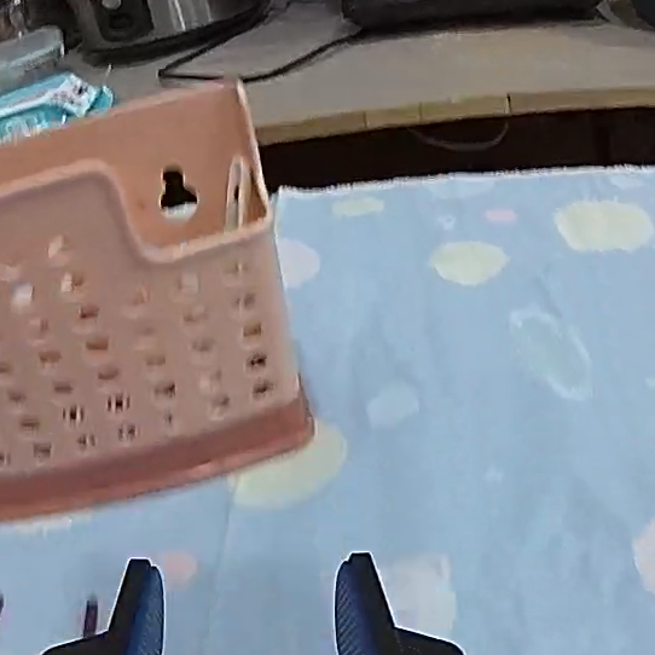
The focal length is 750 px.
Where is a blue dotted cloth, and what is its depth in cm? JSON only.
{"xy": [621, 444], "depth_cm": 27.8}
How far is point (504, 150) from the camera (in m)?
0.621
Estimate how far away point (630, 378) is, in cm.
30.4
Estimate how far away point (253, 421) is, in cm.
31.1
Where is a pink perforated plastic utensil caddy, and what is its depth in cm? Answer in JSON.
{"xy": [71, 335], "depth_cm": 27.0}
